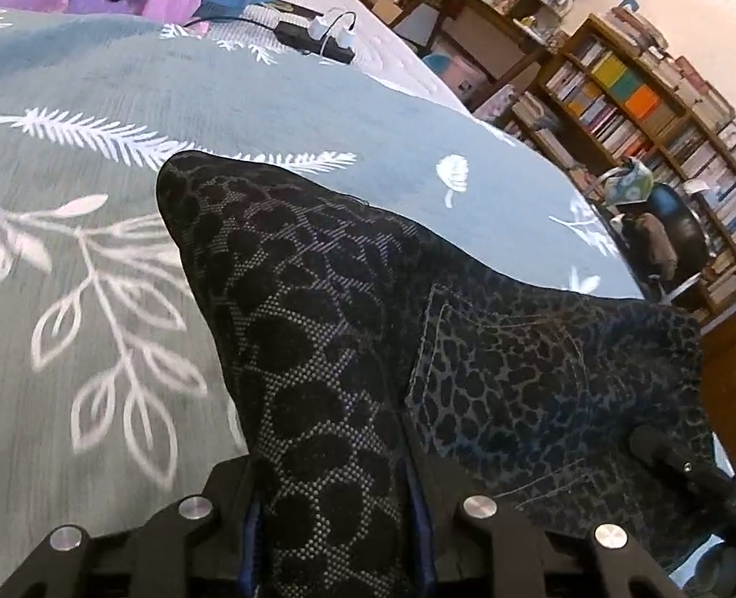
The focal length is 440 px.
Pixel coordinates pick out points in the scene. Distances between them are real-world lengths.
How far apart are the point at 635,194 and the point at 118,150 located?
1834 millimetres

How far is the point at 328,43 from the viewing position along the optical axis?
99.4 centimetres

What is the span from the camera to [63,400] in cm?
15.5

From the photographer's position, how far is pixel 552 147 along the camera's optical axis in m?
2.143

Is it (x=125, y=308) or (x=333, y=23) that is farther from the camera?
(x=333, y=23)

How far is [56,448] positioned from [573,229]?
677 mm

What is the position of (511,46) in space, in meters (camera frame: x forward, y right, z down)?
(2.373, 0.943, -1.611)

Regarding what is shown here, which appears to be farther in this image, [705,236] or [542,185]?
[705,236]

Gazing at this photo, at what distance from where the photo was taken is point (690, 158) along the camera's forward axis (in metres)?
1.603

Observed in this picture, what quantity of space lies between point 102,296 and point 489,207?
0.420 meters

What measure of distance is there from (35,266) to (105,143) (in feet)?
0.365

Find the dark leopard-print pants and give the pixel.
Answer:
(358,355)

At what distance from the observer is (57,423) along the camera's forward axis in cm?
14.8

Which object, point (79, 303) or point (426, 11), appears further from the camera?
point (426, 11)

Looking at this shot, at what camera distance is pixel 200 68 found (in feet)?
1.073

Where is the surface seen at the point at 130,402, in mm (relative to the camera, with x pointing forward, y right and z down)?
(175, -108, 47)

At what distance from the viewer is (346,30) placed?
39.81 inches

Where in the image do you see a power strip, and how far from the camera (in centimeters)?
(315, 34), 97.5 centimeters

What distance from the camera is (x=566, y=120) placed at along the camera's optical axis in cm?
213.3
